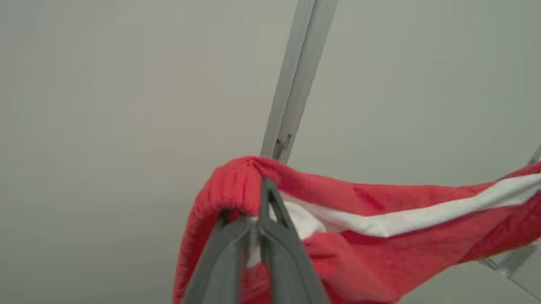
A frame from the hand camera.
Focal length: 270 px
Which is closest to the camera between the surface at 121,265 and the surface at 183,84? surface at 183,84
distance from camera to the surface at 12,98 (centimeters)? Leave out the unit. 31.7
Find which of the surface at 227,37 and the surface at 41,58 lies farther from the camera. surface at 227,37
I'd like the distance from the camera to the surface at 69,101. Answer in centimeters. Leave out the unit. 34.5
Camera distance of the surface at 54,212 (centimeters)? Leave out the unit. 39.4
